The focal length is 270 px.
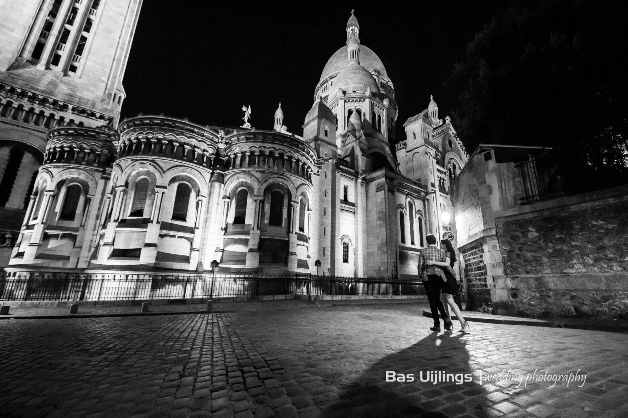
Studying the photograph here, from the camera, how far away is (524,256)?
7.77 meters

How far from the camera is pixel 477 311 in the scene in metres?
8.88

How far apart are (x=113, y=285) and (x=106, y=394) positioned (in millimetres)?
16166

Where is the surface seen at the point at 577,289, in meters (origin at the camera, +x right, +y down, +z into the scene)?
(6.57, 2.02, 6.79)

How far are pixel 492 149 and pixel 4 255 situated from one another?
31455 millimetres

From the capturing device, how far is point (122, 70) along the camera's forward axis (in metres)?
31.9

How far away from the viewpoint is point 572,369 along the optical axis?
118 inches

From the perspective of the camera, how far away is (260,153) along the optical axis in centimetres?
2133

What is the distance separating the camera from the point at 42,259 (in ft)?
61.0

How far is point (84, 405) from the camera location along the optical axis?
2230mm

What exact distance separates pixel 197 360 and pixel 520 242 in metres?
8.71

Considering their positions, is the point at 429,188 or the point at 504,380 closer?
the point at 504,380

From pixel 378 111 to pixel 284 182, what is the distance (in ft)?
92.2

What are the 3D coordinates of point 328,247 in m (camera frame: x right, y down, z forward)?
(1.31, 3.55, 24.98)

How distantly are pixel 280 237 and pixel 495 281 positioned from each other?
46.4ft

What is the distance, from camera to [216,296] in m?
16.0

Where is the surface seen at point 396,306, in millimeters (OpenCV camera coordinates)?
(3830, 4562, 12688)

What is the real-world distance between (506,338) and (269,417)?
15.3 ft

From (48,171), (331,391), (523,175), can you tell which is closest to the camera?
(331,391)

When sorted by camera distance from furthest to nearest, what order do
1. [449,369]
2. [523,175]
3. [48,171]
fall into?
[48,171] → [523,175] → [449,369]

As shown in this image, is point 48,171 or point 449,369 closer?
point 449,369

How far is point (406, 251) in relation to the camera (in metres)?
28.7

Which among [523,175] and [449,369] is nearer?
[449,369]
